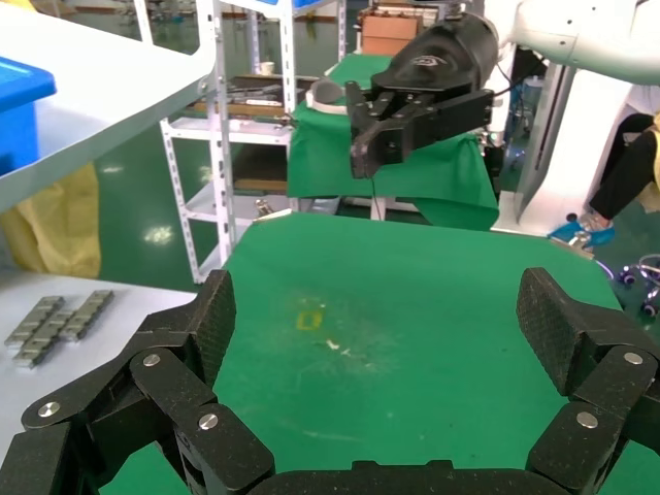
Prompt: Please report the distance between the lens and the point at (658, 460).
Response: Estimated at 43.7 centimeters.

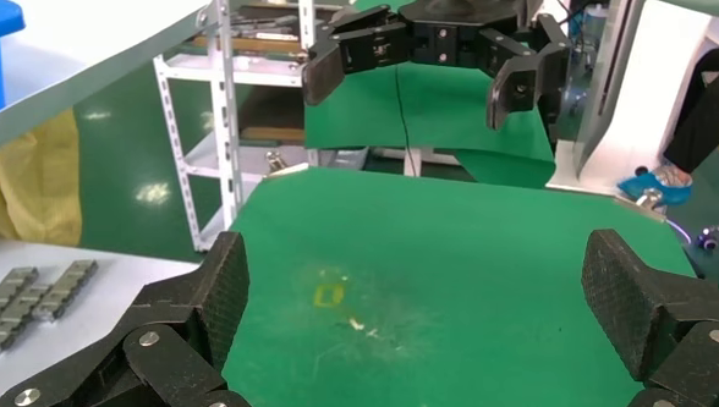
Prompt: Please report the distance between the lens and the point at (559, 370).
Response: Estimated at 51.5 centimeters.

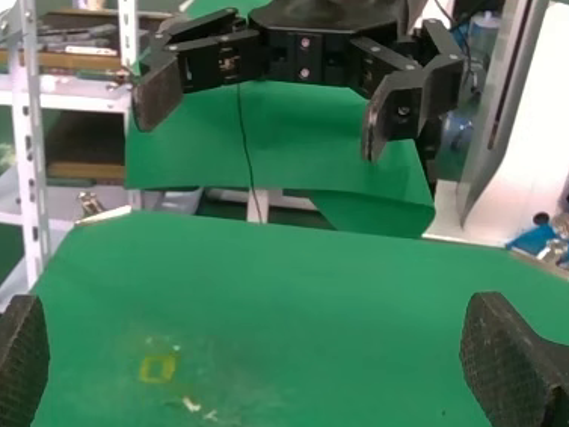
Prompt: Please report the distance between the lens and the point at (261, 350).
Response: Estimated at 61.8 centimeters.

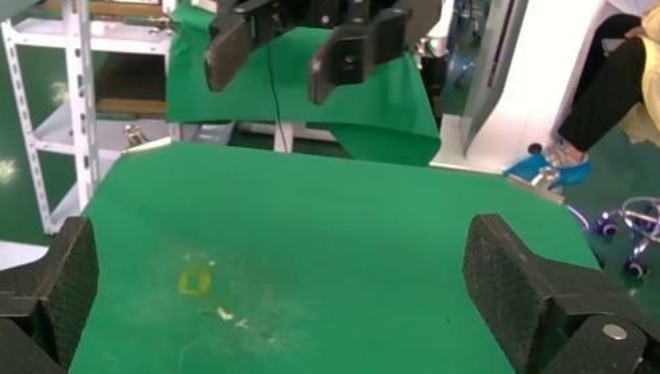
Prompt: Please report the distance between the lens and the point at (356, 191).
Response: Estimated at 76.6 centimeters.

